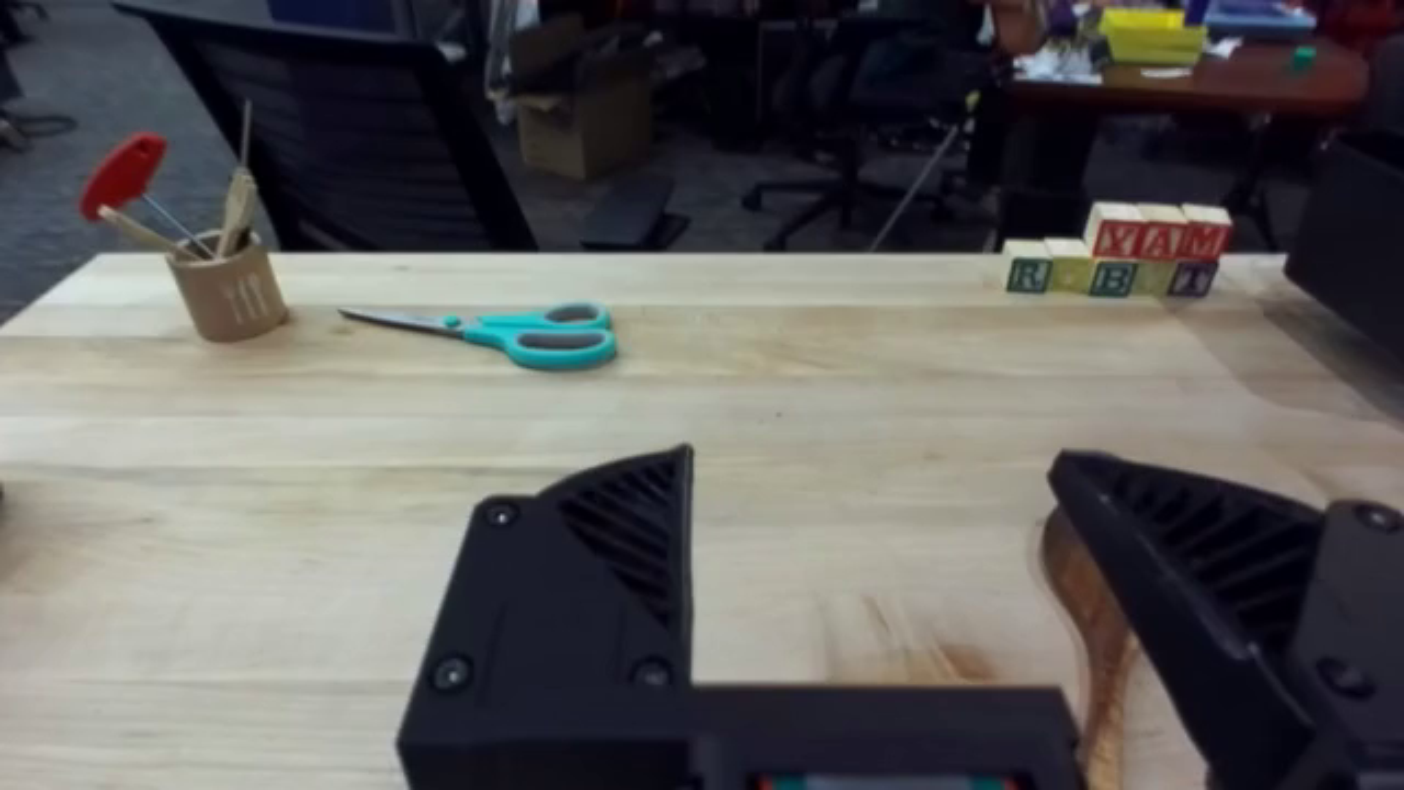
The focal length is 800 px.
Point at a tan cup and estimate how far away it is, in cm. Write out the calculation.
Pixel: (231, 295)
Opposite edges: (218, 259), (244, 338)
Size in pixels = √((244 − 218)² + (338 − 259)²) = 83 px
Actual size ≈ 5.6 cm
Distance from the camera = focal length × actual size / size in pixels = 800 × 5.6 / 83 = 54.0 cm
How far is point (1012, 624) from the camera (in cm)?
35.8
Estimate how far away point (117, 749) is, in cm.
31.0
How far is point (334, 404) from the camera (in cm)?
49.2
